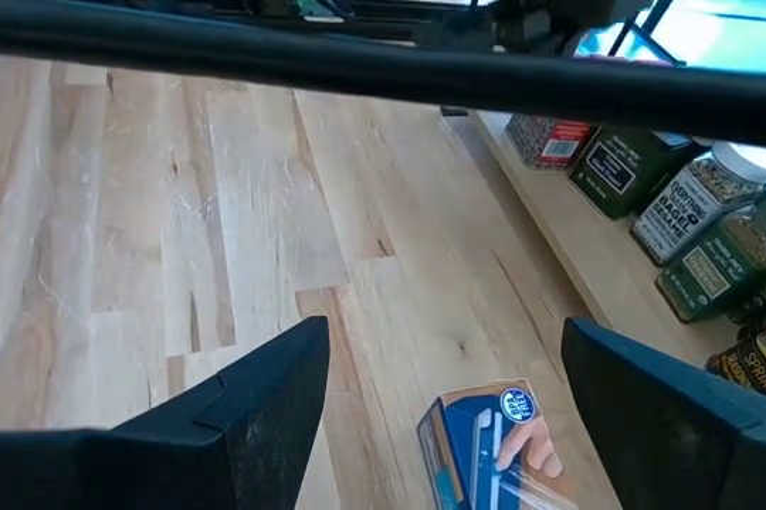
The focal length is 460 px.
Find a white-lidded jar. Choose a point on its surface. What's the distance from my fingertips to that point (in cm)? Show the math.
Where the fingertips would meet: pixel (449, 335), depth: about 10.9 cm
White-lidded jar: pixel (719, 182), depth: about 31.3 cm
Ahead = object depth - fingertip depth = 31.3 - 10.9 = 20.4 cm
Right of the fingertips: about 20.6 cm
Down from the fingertips: about -7.1 cm
Total distance = sqrt(ahead^2 + right^2 + down^2) = sqrt(20.4^2 + 20.6^2 + (-7.1)^2) = 29.8 cm
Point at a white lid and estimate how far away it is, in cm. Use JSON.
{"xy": [758, 163], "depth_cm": 29.3}
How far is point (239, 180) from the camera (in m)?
0.396
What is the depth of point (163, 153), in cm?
39.8
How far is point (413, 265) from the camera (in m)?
0.379
